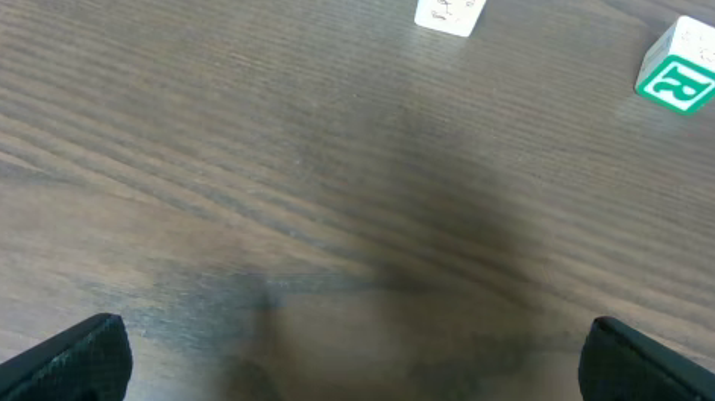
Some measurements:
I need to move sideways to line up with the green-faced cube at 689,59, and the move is 16 cm right.
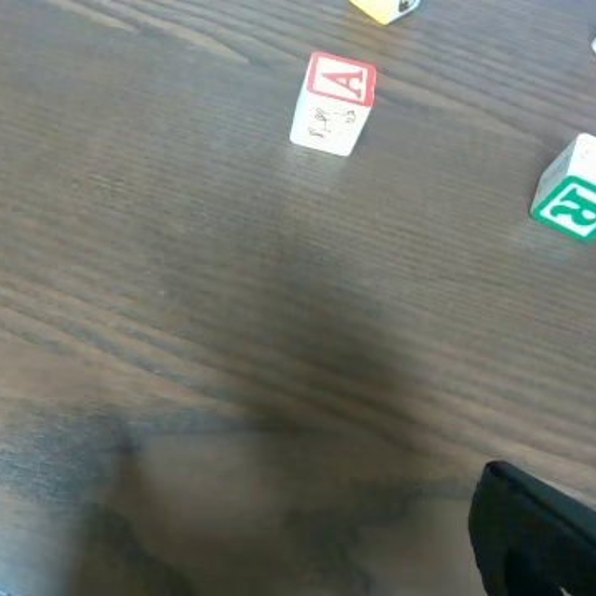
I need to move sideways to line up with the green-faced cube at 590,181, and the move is 16 cm right.
